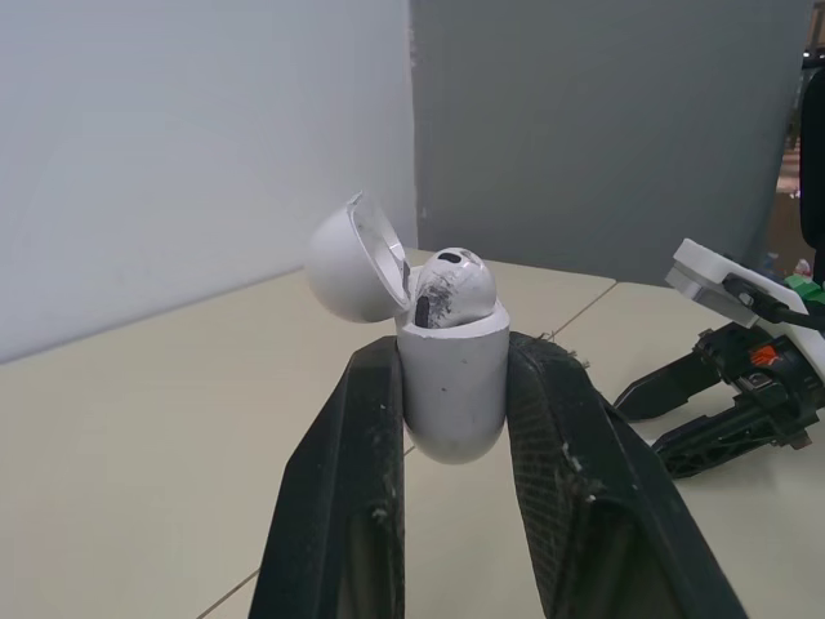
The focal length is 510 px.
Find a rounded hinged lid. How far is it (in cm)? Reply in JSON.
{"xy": [348, 258], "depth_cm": 7.8}
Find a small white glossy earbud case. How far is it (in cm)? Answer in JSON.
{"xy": [451, 386], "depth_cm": 8.1}
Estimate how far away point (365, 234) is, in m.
0.079
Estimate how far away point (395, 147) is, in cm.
84.5
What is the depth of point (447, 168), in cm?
85.1
